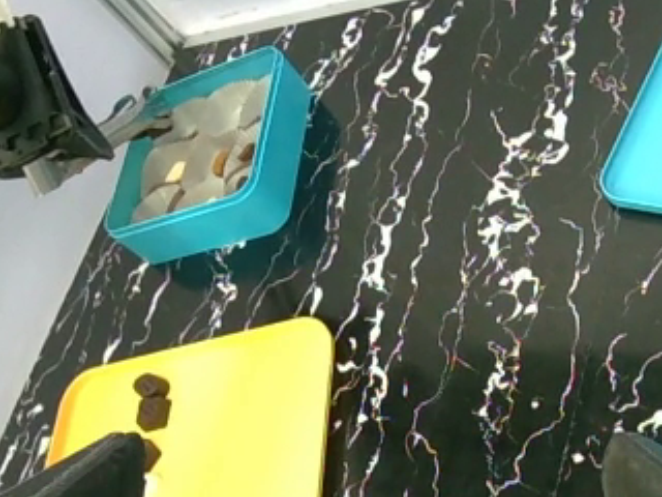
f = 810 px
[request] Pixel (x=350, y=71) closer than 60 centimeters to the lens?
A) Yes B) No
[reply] B)
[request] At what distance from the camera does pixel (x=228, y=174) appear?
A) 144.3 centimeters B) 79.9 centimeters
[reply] B)
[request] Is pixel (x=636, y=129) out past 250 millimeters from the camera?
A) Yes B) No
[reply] A)
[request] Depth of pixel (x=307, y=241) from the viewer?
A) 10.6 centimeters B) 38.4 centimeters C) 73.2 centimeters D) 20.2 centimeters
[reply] C)
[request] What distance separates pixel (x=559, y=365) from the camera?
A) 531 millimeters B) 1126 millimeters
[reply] A)
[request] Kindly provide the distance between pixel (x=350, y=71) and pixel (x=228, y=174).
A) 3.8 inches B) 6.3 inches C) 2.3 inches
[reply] B)
